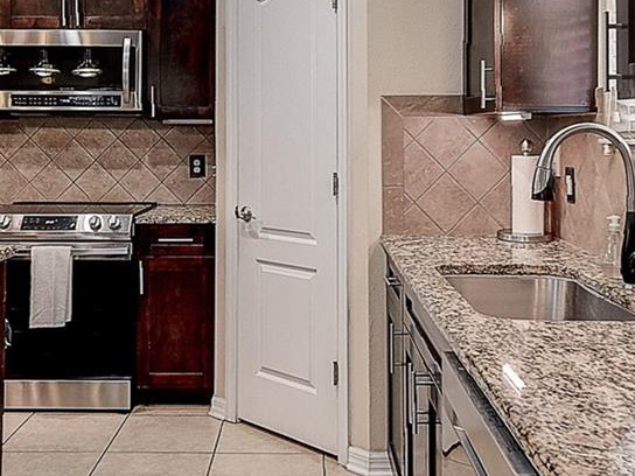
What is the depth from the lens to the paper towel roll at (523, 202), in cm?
326.9
